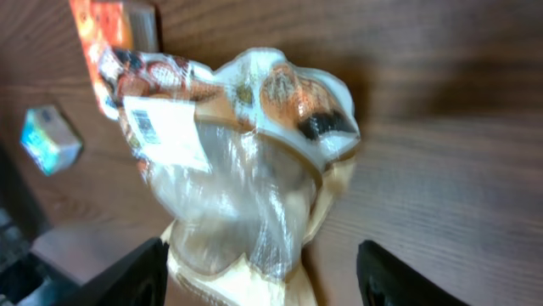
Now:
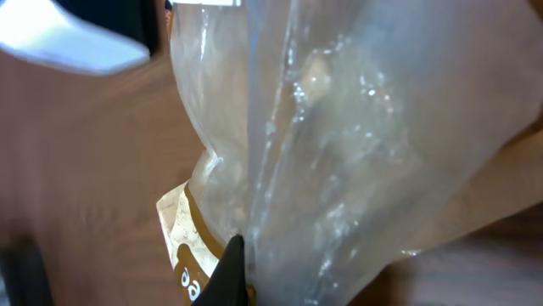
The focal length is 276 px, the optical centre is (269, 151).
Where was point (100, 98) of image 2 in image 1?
out of view
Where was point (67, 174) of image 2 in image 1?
out of view
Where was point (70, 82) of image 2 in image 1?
out of view
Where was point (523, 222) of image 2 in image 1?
on the gripper
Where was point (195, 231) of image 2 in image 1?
out of view
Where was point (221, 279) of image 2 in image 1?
on the gripper
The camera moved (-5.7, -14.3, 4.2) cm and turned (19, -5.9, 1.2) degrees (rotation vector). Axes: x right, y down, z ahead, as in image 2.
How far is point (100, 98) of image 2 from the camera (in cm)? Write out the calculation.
Match in image 1: out of view, so can't triangulate
Estimated depth ≈ 22.2 cm
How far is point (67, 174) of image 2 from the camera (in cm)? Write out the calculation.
Match in image 1: out of view, so can't triangulate
Estimated depth ≈ 29.0 cm
